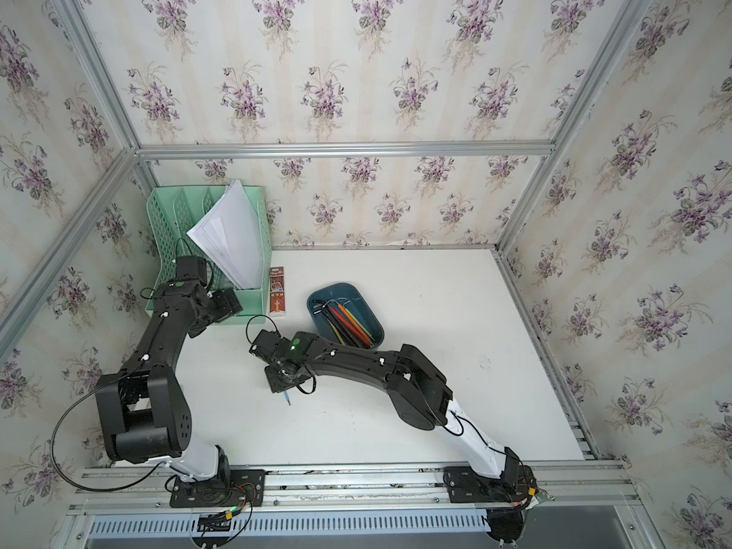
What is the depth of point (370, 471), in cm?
78.0
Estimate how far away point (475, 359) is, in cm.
94.5
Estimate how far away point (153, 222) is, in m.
1.004
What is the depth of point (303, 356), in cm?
64.7
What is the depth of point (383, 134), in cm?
97.4
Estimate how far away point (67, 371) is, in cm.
73.6
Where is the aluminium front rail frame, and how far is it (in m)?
(301, 491), 0.755 m
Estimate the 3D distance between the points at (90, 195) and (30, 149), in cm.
15.3
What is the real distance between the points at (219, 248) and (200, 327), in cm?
24.7
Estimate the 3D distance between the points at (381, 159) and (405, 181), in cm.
11.7
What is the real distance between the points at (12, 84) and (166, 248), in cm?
54.4
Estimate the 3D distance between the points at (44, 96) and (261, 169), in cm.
51.3
